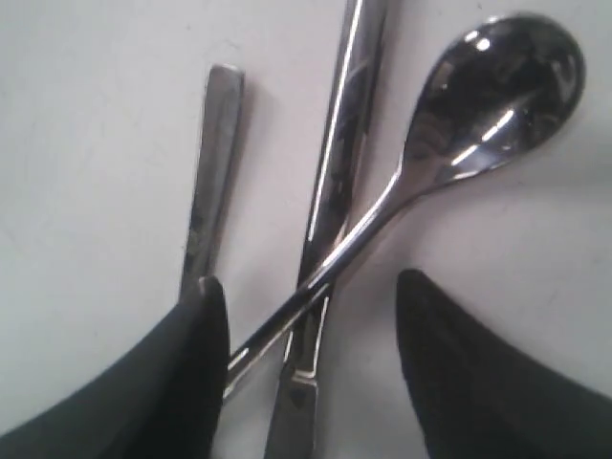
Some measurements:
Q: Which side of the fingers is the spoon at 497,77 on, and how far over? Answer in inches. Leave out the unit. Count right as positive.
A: 1.8
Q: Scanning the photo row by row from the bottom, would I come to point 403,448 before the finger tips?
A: yes
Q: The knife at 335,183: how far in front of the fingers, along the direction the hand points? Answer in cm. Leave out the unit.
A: 1.8
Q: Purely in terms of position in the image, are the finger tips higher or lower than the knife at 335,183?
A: lower
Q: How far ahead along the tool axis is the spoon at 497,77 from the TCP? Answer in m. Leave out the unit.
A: 0.013
